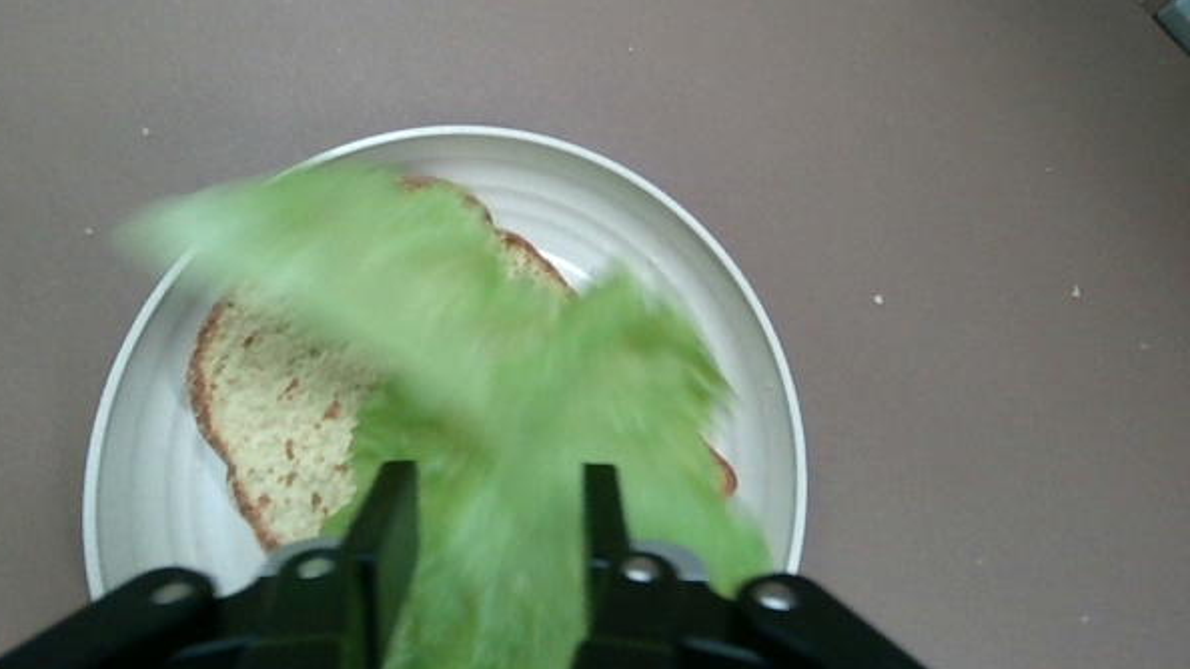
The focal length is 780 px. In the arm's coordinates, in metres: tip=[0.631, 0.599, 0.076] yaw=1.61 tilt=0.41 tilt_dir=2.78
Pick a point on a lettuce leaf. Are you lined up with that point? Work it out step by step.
Lettuce leaf: at (523, 383)
Going straight down, the gripper lands at: (493, 502)
Error right in the picture ~ 0.007 m
Error up in the picture ~ 0.028 m
Picture right, in the arm's axes = (cos(yaw), sin(yaw)) = (cos(1.61), sin(1.61)) = (-0.039, 0.999)
Picture up, in the arm's axes = (-sin(yaw), cos(yaw)) = (-0.999, -0.039)
Move = error right * picture right + error up * picture up = 0.007 * (-0.039, 0.999) + 0.028 * (-0.999, -0.039) = (-0.028, 0.006) m
New position = tip + move = (0.631, 0.599) + (-0.028, 0.006) = (0.603, 0.605) m
Distance to move = sqrt((-0.028)**2 + 0.006**2) = 0.029 m
Lined up (within 0.02 m)? 0.029 >= 0.02, so no
